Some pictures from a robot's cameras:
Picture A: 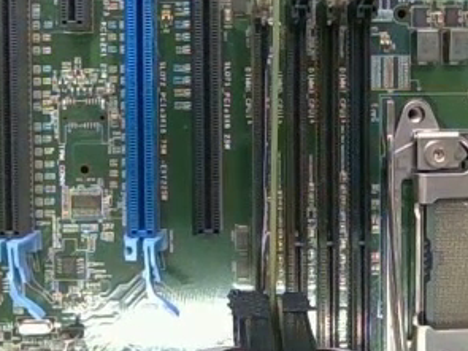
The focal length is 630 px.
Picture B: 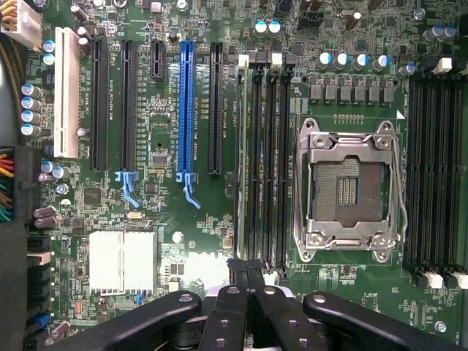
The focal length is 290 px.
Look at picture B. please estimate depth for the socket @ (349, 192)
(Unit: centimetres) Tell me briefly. Estimated at 20.7 cm.
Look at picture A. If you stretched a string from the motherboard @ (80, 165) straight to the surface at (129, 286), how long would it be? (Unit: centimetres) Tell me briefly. approx 4.2 cm
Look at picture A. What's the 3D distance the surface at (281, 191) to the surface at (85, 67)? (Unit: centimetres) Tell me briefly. roughly 7.5 cm
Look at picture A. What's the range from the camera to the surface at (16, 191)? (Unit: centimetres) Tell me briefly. Approximately 20.2 cm.
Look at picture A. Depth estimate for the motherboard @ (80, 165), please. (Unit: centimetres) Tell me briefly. Estimated at 20.3 cm.
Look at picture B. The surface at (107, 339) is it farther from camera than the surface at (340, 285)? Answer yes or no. no
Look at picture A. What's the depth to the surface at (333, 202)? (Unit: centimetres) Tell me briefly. That's 20.3 cm.
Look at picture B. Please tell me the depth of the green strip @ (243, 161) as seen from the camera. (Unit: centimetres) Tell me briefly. 20.5 cm from the camera.
